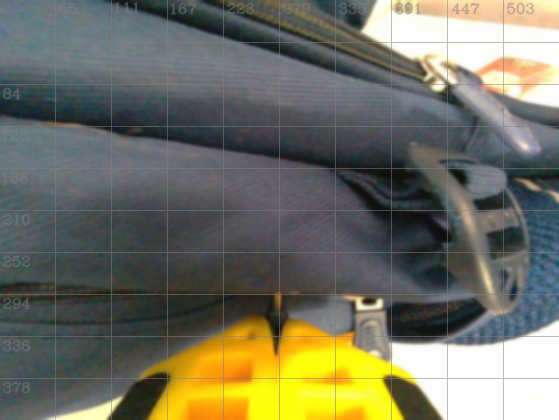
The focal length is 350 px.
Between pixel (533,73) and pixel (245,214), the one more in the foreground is pixel (245,214).
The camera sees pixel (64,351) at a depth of 8.1 centimetres.
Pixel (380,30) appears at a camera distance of 62.1 centimetres.
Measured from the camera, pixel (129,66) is 6.2 centimetres away.
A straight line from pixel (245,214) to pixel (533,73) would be 48.2 centimetres long.
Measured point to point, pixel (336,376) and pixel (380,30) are 68.4 centimetres apart.
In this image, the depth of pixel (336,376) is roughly 7.2 centimetres.
